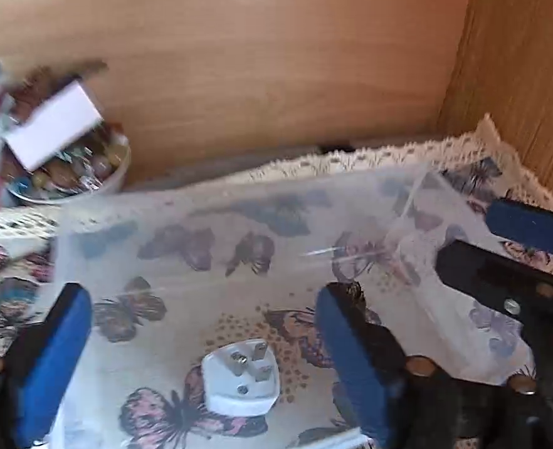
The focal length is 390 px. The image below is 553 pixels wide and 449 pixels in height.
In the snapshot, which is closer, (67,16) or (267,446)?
(267,446)

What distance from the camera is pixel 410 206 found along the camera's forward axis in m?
0.352

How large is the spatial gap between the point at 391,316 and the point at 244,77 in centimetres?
25.0

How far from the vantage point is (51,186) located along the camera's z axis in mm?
247

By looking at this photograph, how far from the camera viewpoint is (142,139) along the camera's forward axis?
34.8cm

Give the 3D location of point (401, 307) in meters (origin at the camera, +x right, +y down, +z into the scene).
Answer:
(0.093, 0.061, 0.269)

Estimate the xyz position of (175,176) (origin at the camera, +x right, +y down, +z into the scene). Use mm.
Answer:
(-86, -41, 319)

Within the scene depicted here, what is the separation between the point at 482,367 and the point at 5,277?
34.3 centimetres

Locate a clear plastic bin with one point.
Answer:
[425,186]

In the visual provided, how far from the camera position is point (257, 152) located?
0.412 meters

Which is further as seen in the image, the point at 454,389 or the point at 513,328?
the point at 513,328

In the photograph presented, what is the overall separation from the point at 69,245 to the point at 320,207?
0.687 feet

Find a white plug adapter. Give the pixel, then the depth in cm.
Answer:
[240, 381], 18.2 cm

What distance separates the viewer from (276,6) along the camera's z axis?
31.2 cm

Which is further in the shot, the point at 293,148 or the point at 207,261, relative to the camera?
the point at 293,148

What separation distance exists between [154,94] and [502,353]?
1.205 feet

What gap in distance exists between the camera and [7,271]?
22.1 cm

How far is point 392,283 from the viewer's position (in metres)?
0.284

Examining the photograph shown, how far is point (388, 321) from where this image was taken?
25.8cm
